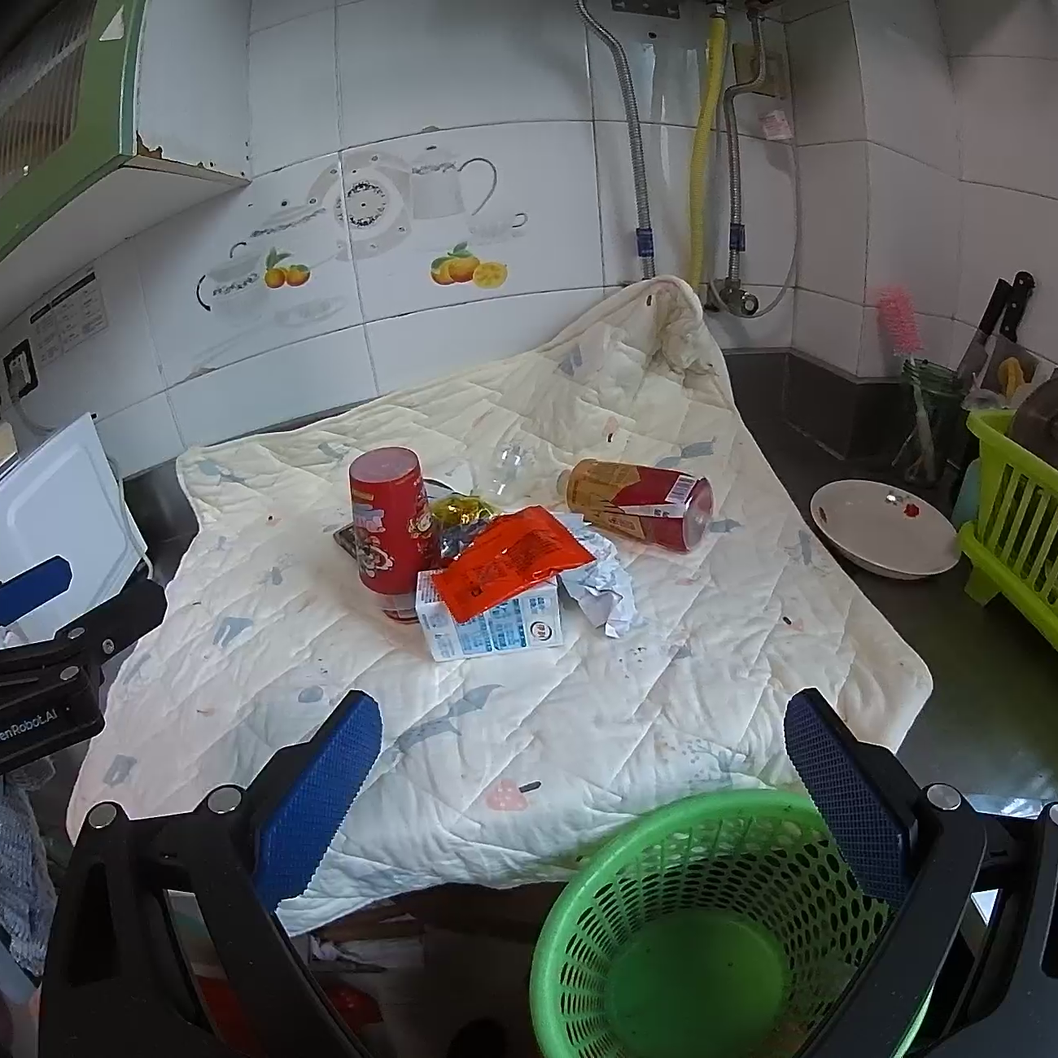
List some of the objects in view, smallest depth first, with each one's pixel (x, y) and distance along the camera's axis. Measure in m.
1. red can: [393, 520], 0.361 m
2. red packet: [518, 552], 0.371 m
3. white blue box: [531, 619], 0.377 m
4. red can: [670, 509], 0.445 m
5. white plate: [886, 531], 0.498 m
6. pink bottle brush: [894, 305], 0.511 m

